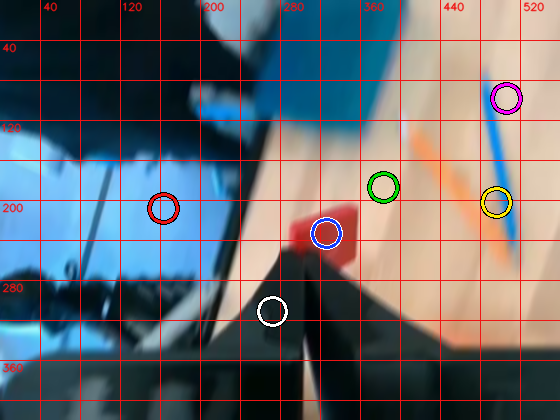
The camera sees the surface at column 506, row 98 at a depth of 37.3 centimetres.
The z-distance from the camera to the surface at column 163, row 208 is 159.8 centimetres.
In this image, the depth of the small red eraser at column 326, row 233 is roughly 11.9 centimetres.
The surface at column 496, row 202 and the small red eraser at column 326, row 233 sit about 31.4 centimetres from each other.
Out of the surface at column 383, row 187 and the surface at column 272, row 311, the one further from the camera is the surface at column 383, row 187.
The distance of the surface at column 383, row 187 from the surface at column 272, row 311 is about 38.1 centimetres.
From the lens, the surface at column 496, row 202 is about 36.7 centimetres away.
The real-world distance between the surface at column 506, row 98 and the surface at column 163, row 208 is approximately 142.6 centimetres.
